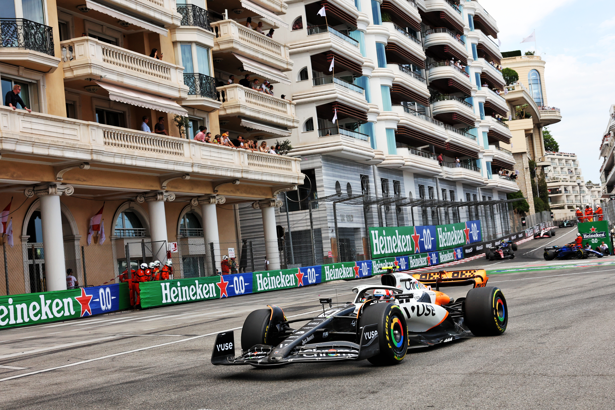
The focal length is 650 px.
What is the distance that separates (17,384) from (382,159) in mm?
36547

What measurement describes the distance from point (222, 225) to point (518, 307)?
2259cm

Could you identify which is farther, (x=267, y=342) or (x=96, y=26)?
(x=96, y=26)

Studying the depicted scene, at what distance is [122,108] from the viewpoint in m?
26.8

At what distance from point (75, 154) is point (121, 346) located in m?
10.6

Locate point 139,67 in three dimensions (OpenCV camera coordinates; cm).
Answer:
(-635, -521, 2445)

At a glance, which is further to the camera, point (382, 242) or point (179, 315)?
point (382, 242)

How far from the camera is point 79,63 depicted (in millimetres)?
21922

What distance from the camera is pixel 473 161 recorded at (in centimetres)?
6594

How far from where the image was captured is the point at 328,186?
3800 cm

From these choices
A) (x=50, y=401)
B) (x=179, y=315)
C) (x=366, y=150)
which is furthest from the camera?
(x=366, y=150)

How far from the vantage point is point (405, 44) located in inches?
1919

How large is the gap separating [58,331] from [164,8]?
15.8 metres

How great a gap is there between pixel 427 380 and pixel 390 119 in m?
39.6

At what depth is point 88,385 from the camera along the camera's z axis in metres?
7.45

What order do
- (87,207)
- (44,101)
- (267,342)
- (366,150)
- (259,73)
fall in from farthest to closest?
(366,150)
(259,73)
(87,207)
(44,101)
(267,342)

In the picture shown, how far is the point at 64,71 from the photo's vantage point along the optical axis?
22.2 metres

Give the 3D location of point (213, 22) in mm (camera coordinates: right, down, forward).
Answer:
(-4536, -8808, 31203)

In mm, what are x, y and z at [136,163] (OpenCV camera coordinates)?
(-5979, -1443, 22656)

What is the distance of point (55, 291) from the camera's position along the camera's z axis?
18.3 meters

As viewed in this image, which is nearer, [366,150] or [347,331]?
[347,331]

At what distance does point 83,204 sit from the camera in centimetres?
2519

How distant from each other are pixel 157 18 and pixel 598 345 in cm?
2242
